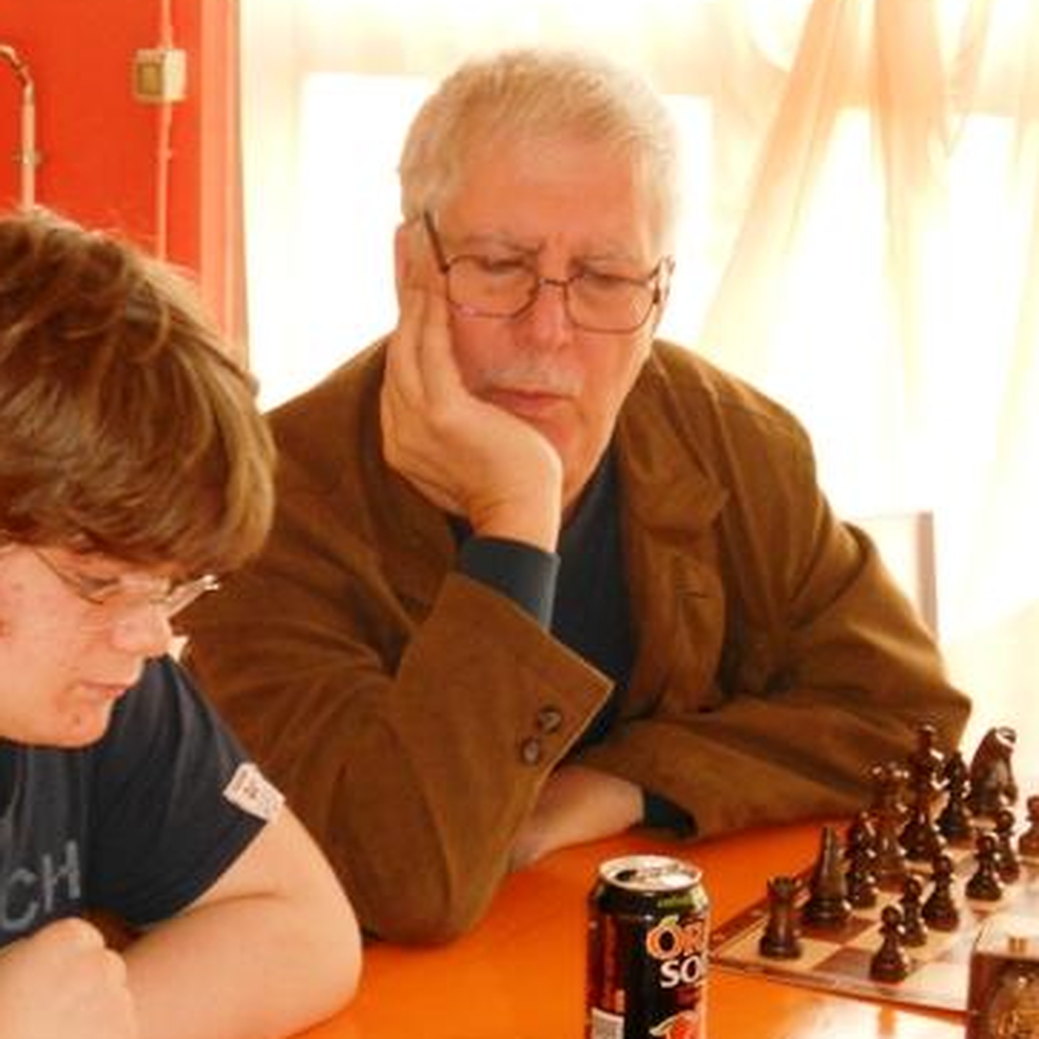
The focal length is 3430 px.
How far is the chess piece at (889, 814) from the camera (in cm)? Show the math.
Edges: (890, 763), (885, 880)
Actual size ≈ 7.4 cm
Size in the image = √((890 − 885)² + (880 − 763)²) = 117 px
Distance = focal length × actual size / size in the image = 3430 × 7.4 / 117 = 216.9 cm
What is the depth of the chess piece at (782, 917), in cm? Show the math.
Edges: (779, 875), (779, 961)
Actual size ≈ 5.1 cm
Size in the image = 961 − 875 = 86 px
Distance = focal length × actual size / size in the image = 3430 × 5.1 / 86 = 203.4 cm
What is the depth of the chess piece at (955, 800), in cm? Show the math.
Edges: (949, 753), (957, 847)
Actual size ≈ 6.2 cm
Size in the image = √((957 − 949)² + (847 − 753)²) = 94 px
Distance = focal length × actual size / size in the image = 3430 × 6.2 / 94 = 226.2 cm
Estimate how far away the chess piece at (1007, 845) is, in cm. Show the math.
Edges: (1001, 806), (1011, 883)
Actual size ≈ 5.0 cm
Size in the image = √((1011 − 1001)² + (883 − 806)²) = 78 px
Distance = focal length × actual size / size in the image = 3430 × 5.0 / 78 = 219.9 cm
